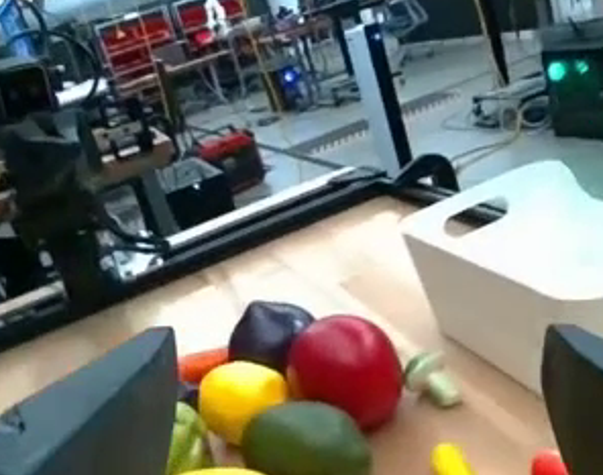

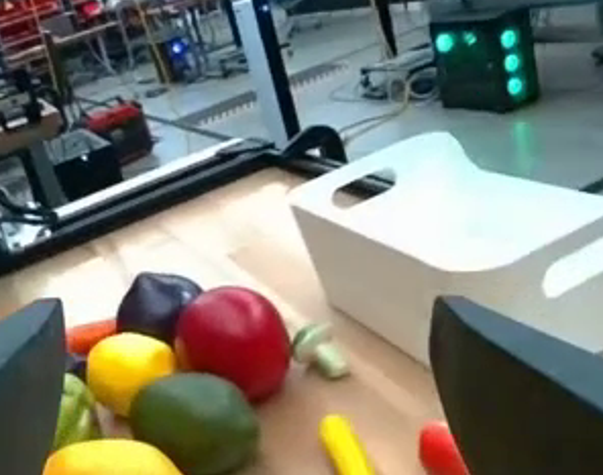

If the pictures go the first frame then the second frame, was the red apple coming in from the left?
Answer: no
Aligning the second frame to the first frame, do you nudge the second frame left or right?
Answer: right
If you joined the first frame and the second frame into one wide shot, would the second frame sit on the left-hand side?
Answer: no
